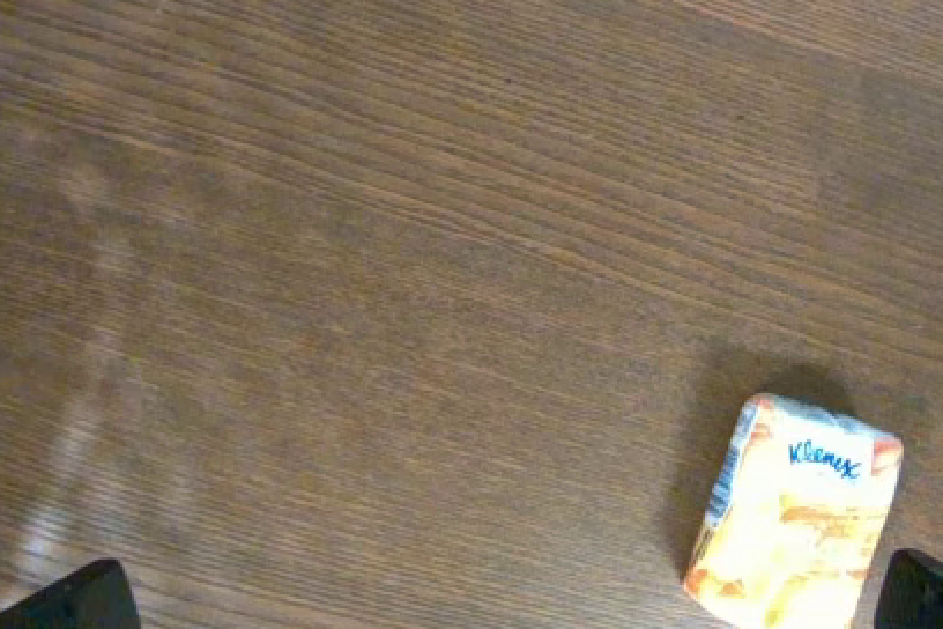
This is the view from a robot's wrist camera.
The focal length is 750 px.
Measured at the fingertips, my distance to the small orange tissue pack is 0.185 m.
